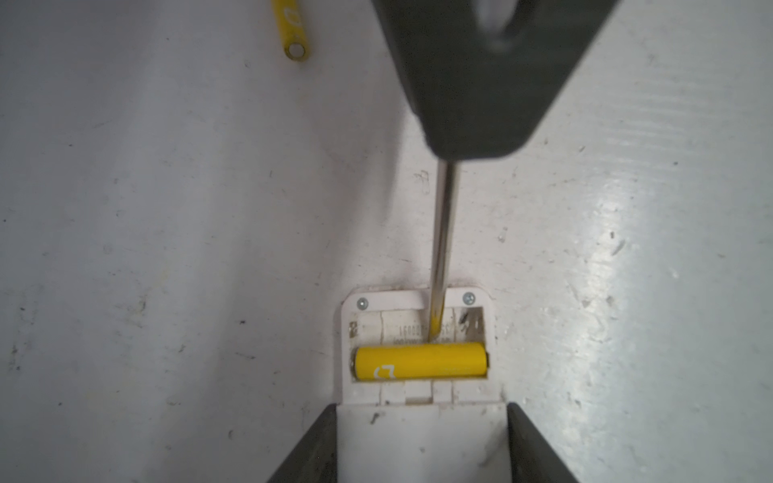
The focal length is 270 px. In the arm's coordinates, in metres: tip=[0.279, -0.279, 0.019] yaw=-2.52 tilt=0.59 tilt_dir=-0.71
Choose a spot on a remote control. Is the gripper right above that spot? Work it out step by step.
Remote control: pixel (418, 439)
Spot straight below the gripper: (413, 420)
Gap right in the picture ≈ 0.003 m
Gap up in the picture ≈ -0.001 m
Picture right, in the arm's axes = (cos(yaw), sin(yaw)) = (cos(-2.52), sin(-2.52)) = (-0.813, -0.582)
Picture up, in the arm's axes = (-sin(yaw), cos(yaw)) = (0.582, -0.813)
Move = gap right × picture right + gap up × picture up = 0.003 × (-0.813, -0.582) + (-0.001) × (0.582, -0.813) = (-0.003, -0.001) m
New position = tip + move = (0.279, -0.279) + (-0.003, -0.001) = (0.276, -0.280) m
Distance to move = √((-0.003)² + (-0.001)²) = 0.003 m
Lined up (within 0.02 m)? 0.003 < 0.02, so yes
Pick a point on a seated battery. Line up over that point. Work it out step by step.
Seated battery: pixel (420, 362)
Spot straight below the gripper: (413, 420)
Gap right in the picture ≈ 0.004 m
Gap up in the picture ≈ 0.019 m
Picture right, in the arm's axes = (cos(yaw), sin(yaw)) = (cos(-2.52), sin(-2.52)) = (-0.813, -0.582)
Picture up, in the arm's axes = (-sin(yaw), cos(yaw)) = (0.582, -0.813)
Move = gap right × picture right + gap up × picture up = 0.004 × (-0.813, -0.582) + 0.019 × (0.582, -0.813) = (0.008, -0.018) m
New position = tip + move = (0.279, -0.279) + (0.008, -0.018) = (0.287, -0.297) m
Distance to move = √(0.008² + (-0.018)²) = 0.01970 m
Lined up before moving (within 0.02 m)? 0.01970 < 0.02, so yes
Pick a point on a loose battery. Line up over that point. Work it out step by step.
Loose battery: pixel (293, 29)
Spot straight below the gripper: (413, 420)
Gap right in the picture ≈ -0.046 m
Gap up in the picture ≈ 0.139 m
Picture right, in the arm's axes = (cos(yaw), sin(yaw)) = (cos(-2.52), sin(-2.52)) = (-0.813, -0.582)
Picture up, in the arm's axes = (-sin(yaw), cos(yaw)) = (0.582, -0.813)
Move = gap right × picture right + gap up × picture up = -0.046 × (-0.813, -0.582) + 0.139 × (0.582, -0.813) = (0.118, -0.086) m
New position = tip + move = (0.279, -0.279) + (0.118, -0.086) = (0.397, -0.365) m
Distance to move = √(0.118² + (-0.086)²) = 0.146 m
Lined up before moving (within 0.02 m)? 0.146 ≥ 0.02, so no
